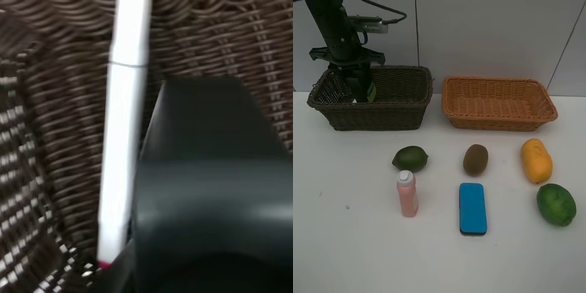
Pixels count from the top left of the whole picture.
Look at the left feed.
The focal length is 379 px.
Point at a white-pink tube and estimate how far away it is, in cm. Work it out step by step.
Location: (123, 138)
Edge pixels: (104, 129), (139, 132)
Apparent size = √((139 − 104)² + (132 − 129)²) = 35 px
Actual size ≈ 1.9 cm
Distance from the camera = focal length × actual size / apparent size = 379 × 1.9 / 35 = 20.6 cm
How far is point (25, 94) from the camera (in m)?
0.226
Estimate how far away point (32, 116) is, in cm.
22.8
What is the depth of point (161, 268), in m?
0.076
